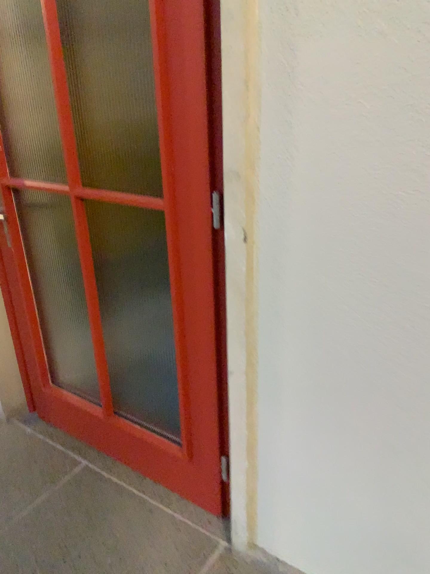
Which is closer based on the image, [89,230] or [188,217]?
[188,217]

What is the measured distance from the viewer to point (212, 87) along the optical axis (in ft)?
3.69

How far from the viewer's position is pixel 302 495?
131 cm

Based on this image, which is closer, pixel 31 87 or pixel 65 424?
pixel 31 87

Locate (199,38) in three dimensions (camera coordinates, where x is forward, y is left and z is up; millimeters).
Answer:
(1080, 33, 551)

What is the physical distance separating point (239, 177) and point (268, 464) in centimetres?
81

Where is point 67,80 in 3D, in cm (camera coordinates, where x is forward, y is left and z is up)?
(144, 44, 60)

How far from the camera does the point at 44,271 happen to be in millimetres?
2090

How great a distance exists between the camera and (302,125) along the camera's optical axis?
0.96 metres

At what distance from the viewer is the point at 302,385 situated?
118cm

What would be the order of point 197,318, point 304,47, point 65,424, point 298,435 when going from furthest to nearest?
1. point 65,424
2. point 197,318
3. point 298,435
4. point 304,47

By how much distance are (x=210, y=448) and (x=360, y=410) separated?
24.8 inches

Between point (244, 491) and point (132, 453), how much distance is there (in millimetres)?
603

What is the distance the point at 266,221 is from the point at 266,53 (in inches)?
13.6

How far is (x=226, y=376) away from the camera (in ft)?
4.59

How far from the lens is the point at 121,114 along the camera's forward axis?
3.02m

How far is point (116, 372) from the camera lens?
7.87 feet

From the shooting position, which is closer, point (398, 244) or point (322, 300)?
point (398, 244)

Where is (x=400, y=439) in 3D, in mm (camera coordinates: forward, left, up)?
(1066, -419, -356)

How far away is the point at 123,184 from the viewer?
3.10 metres

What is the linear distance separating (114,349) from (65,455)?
616mm

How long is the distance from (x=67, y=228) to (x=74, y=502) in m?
1.09

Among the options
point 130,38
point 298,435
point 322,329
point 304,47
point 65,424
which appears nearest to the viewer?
point 304,47
